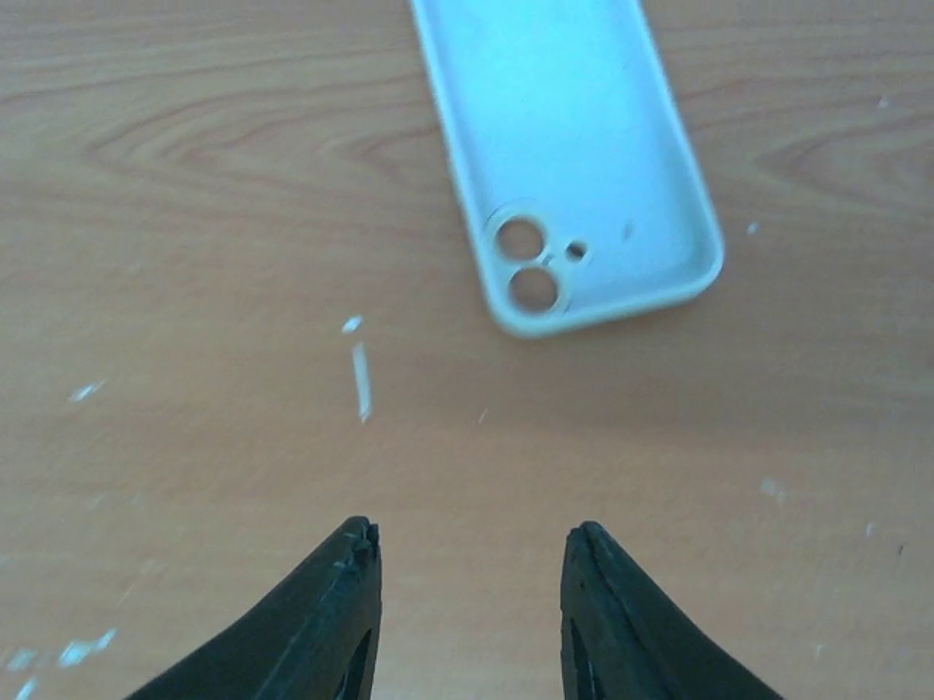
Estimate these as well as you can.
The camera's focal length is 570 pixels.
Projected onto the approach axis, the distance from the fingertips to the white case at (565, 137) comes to 136 millimeters.
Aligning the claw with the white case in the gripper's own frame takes 30 millimeters right and 46 millimeters up.
